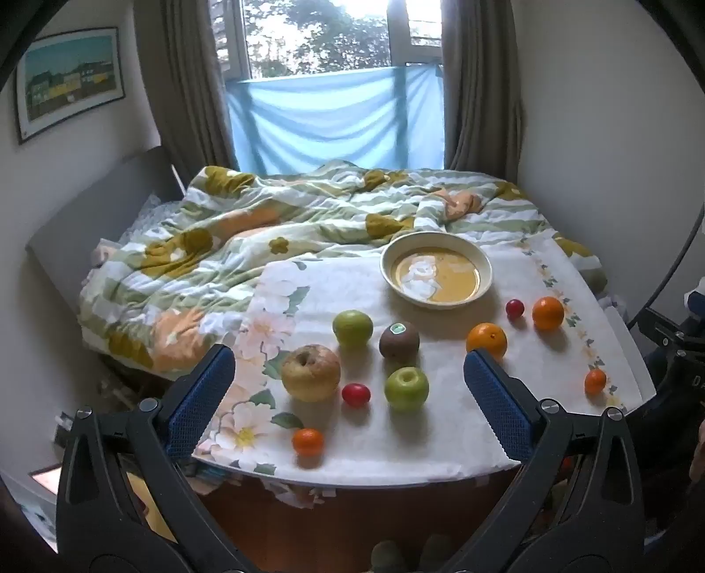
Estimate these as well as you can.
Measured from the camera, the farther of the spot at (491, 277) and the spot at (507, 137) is the spot at (507, 137).
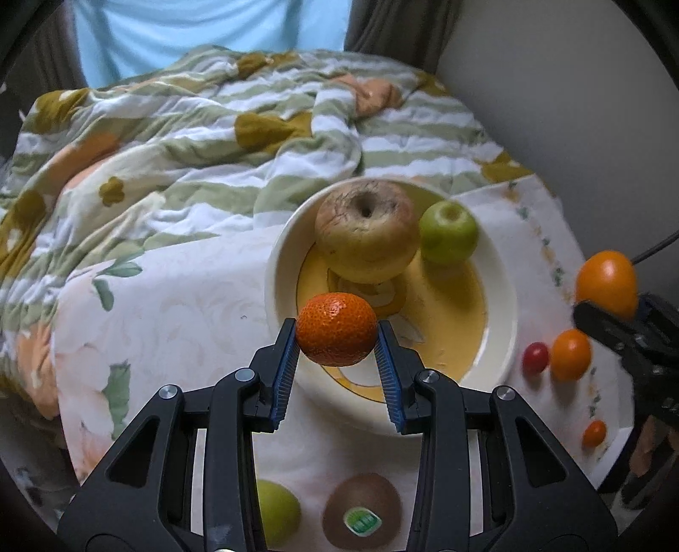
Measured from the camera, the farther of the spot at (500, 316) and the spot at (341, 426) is the spot at (500, 316).
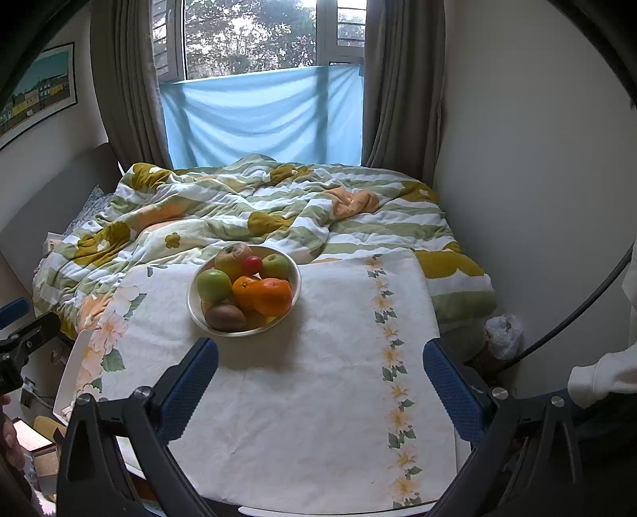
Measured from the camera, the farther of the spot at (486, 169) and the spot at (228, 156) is the spot at (228, 156).
